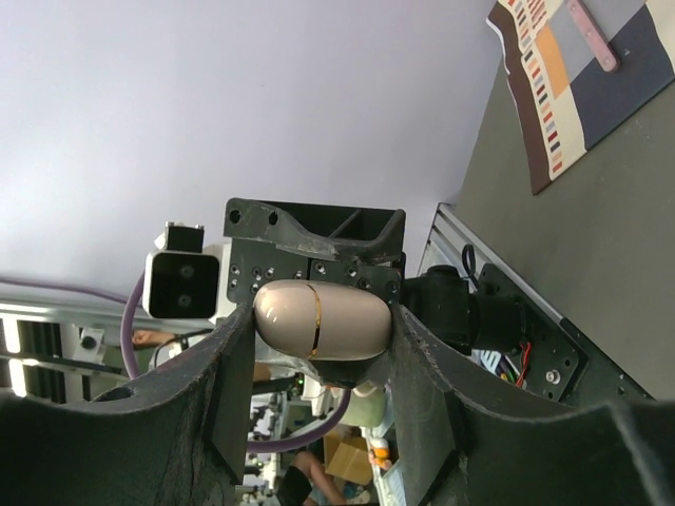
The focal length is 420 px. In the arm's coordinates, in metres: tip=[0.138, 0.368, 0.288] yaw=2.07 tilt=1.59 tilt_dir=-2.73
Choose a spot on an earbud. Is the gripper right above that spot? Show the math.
Earbud: at (312, 320)
Where the gripper would land: right of the image
Error right in the image ≈ 0.015 m (as if seen from straight overhead; perspective puts the point's pixel left of the landing spot)
Error up in the image ≈ -0.015 m
Image right, in the arm's axes = (cos(yaw), sin(yaw)) = (cos(2.07), sin(2.07)) = (-0.479, 0.878)
Image up, in the arm's axes = (-sin(yaw), cos(yaw)) = (-0.878, -0.479)
Move = error right · image right + error up · image up = 0.015 · (-0.479, 0.878) + (-0.015) · (-0.878, -0.479) = (0.006, 0.020) m
Goal = tip + move = (0.138, 0.368) + (0.006, 0.020) = (0.144, 0.388) m
Distance to move = √(0.006² + 0.020²) = 0.021 m
Lined up (within 0.02 m)? 0.021 ≥ 0.02, so no
